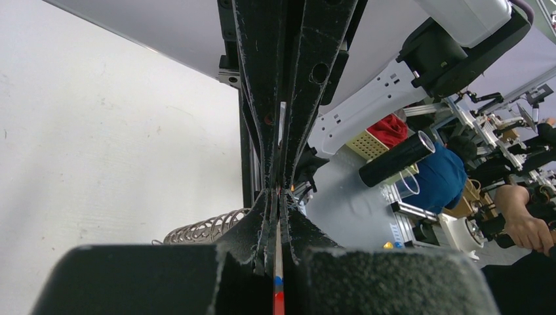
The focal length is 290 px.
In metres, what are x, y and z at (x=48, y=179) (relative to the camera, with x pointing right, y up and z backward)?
(-0.298, -0.025, -0.360)

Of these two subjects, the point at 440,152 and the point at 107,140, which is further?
the point at 440,152

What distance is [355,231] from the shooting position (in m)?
0.70

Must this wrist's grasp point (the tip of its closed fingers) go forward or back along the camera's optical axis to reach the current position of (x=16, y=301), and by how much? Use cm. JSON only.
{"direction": "forward", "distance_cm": 13.8}

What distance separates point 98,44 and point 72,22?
5.4 cm

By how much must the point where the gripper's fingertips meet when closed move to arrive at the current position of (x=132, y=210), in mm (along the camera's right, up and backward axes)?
(-212, -53, -255)

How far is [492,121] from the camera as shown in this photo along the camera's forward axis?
10.682ft

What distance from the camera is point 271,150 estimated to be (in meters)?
0.15

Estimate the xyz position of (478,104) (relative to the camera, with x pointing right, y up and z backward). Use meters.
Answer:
(2.084, 0.586, -2.976)

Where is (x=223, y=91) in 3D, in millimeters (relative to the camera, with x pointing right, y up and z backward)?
(-137, 162, -674)

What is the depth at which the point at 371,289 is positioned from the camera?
30 millimetres

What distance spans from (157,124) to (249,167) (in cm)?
19.4

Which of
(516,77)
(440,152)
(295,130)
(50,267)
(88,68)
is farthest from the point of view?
(516,77)

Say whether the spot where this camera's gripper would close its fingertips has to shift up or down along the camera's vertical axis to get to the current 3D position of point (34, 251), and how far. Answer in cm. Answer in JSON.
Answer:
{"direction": "down", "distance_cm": 8.3}

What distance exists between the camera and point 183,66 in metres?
0.63

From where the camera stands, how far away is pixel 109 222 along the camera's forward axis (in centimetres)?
37.8

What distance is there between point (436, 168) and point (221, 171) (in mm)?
961

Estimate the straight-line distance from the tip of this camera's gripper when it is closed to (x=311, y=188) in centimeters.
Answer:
47.5

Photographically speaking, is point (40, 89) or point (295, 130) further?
point (40, 89)

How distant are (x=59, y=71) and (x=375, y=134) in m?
0.79

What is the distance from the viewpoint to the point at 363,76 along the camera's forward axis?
0.79 meters

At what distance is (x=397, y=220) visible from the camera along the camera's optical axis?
86.5 cm

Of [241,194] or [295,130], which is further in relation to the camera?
[241,194]

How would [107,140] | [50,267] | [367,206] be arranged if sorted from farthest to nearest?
[367,206] > [107,140] > [50,267]

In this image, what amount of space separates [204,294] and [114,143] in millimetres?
482

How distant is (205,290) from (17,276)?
39.5 centimetres

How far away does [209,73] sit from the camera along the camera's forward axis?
2.233ft
